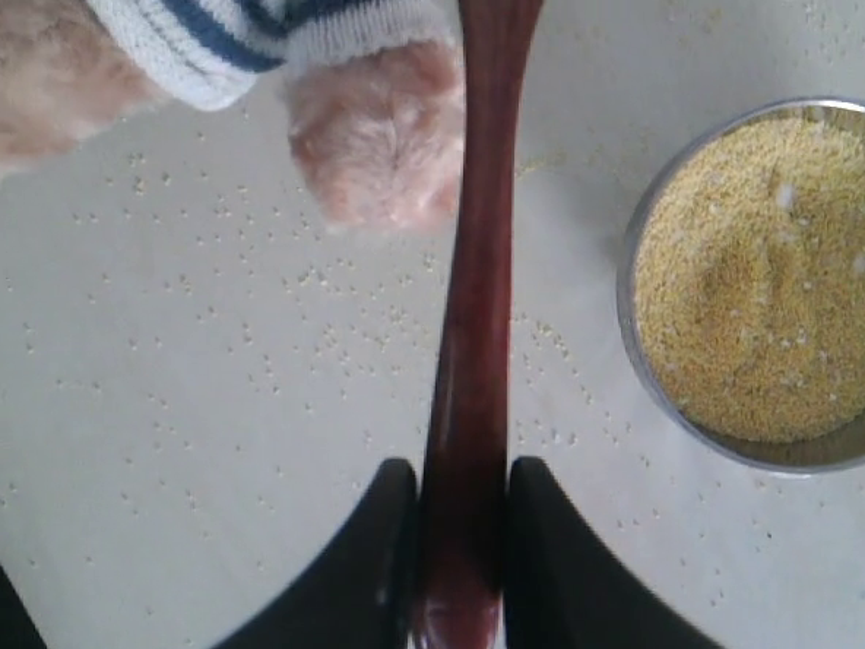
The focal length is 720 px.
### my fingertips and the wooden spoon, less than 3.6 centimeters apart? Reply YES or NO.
YES

